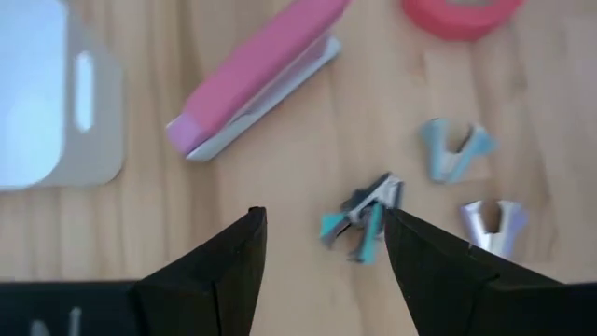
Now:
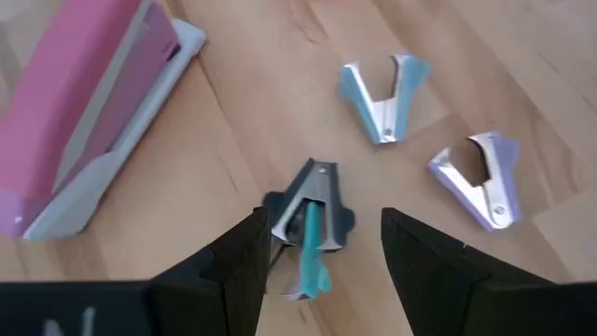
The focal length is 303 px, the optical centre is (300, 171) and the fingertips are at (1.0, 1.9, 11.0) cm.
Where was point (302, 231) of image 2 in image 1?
[367, 220]
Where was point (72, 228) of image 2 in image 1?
[204, 158]
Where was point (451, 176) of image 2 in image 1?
[473, 221]
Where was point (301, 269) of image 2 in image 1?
[364, 244]
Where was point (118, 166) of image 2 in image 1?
[248, 126]
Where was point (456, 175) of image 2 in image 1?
[477, 221]
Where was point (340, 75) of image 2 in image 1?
[427, 123]
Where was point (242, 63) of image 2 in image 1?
[360, 81]
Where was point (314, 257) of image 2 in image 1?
[372, 239]
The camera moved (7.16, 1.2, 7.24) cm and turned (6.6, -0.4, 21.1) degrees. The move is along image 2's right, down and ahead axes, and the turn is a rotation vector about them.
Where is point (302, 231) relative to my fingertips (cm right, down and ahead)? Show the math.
In image 1: (367, 220)
Lens distortion: small
With the camera's turn undone = (367, 220) rotated by (-6.6, 0.4, -21.1) degrees = (390, 227)
Shift in x = 390 − 302 = 88 px
Pixels from centre = 390 − 300 = 90 px
Depth = (focal length × move right − pixels from centre × move ahead) / shift = (303 × 7.16 − 90 × 7.24) / 88 = (2169.48 − 651.6) / 88 = 1517.88 / 88 = 17.2 cm
Right of the camera = (x − centre x) × depth / focal length = (302 − 300) × 17.2 / 303 = 0.1 cm
Down from the camera = (y − centre y) × depth / focal length = (231 − 171) × 17.2 / 303 = 3.4 cm
Offset = (right, down, depth) − fingertips = (0.1, 3.4, 17.2) − (1.0, 1.9, 11.0) = (-0.9, 1.5, 6.2) cm
Between the fingers? no
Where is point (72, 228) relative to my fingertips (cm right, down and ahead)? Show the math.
In image 1: (204, 158)
Lens distortion: small
With the camera's turn undone = (204, 158) rotated by (-6.6, 0.4, -21.1) degrees = (214, 227)
Shift in x = 214 − 72 = 142 px
Pixels from centre = 214 − 300 = -86 px
Depth = (focal length × move right − pixels from centre × move ahead) / shift = (303 × 7.16 − (-86) × 7.24) / 142 = (2169.48 − (-622.64)) / 142 = 2792.12 / 142 = 19.7 cm
Right of the camera ≈ -15.1 cm
Down from the camera ≈ 3.7 cm
Offset = (right, down, depth) − fingertips = (-15.1, 3.7, 19.7) − (1.0, 1.9, 11.0) = (-16.1, 1.8, 8.7) cm
Between the fingers? no
